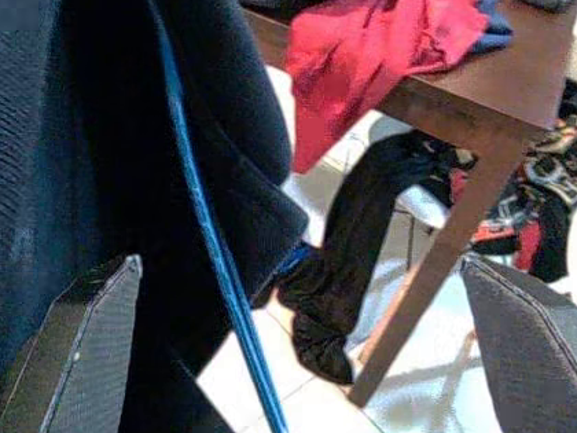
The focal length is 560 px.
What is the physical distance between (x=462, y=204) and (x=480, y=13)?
0.249m

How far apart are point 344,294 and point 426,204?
0.206 meters

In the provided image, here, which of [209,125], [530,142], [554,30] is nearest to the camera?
[209,125]

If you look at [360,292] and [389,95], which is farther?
[360,292]

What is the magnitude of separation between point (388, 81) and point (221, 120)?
1.669 ft

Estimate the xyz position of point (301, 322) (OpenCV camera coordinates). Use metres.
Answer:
(0.022, 0.194, 1.017)

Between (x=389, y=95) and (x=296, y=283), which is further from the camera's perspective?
(x=296, y=283)

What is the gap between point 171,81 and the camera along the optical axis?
0.136 metres

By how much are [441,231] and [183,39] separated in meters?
0.632

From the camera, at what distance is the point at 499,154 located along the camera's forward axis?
2.067ft

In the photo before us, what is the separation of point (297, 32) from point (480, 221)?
1.069 ft

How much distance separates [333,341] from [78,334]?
93.0 centimetres

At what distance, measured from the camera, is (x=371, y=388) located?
37.24 inches

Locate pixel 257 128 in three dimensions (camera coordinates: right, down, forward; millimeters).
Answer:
(-9, -26, 157)

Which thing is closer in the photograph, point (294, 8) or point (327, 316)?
point (294, 8)

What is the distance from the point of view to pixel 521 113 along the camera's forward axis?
61.0 cm

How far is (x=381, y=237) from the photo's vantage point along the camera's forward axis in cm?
90.5

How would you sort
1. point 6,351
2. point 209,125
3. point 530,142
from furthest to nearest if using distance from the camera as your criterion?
point 530,142
point 209,125
point 6,351

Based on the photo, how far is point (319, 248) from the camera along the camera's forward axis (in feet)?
3.216

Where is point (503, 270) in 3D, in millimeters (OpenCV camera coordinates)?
(39, 10, 101)

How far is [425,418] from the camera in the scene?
3.352 ft

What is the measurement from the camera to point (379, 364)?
0.895 meters

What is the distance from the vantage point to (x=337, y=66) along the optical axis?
25.17 inches
